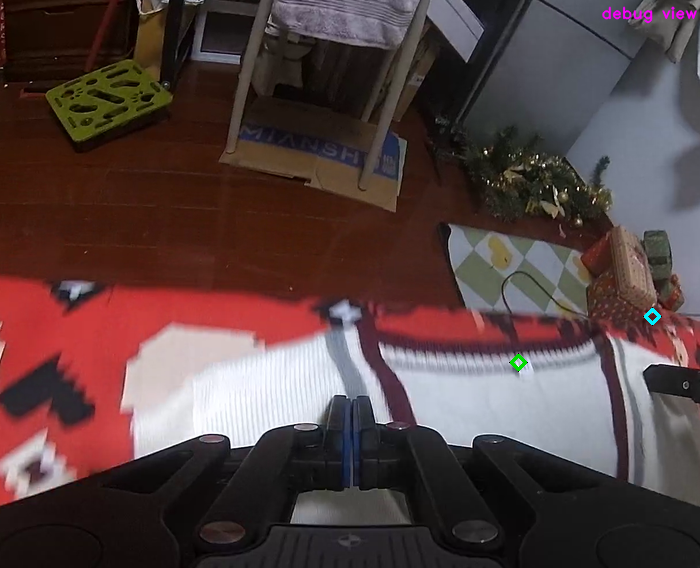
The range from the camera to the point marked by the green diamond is 22.3 cm.
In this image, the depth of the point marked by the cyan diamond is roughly 96.3 cm.
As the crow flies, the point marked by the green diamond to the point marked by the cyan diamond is 104.4 cm.
